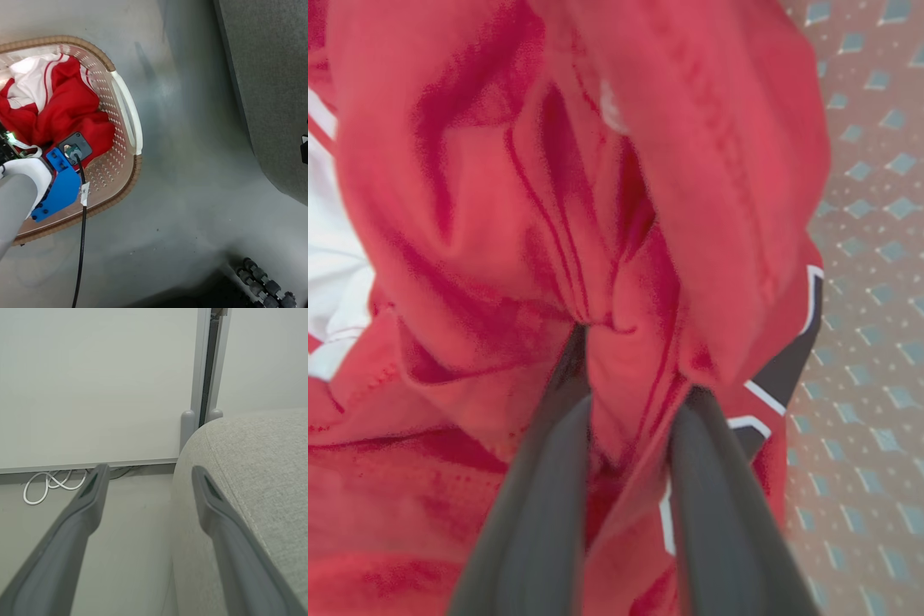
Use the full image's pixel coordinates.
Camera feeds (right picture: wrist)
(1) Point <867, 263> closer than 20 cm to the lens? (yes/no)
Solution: yes
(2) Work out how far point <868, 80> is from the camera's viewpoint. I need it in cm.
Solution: 9 cm
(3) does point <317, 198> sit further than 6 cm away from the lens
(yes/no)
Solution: yes
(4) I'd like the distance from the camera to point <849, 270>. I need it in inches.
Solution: 4 in
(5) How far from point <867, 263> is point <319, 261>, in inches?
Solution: 7 in
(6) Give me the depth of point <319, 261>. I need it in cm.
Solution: 15 cm
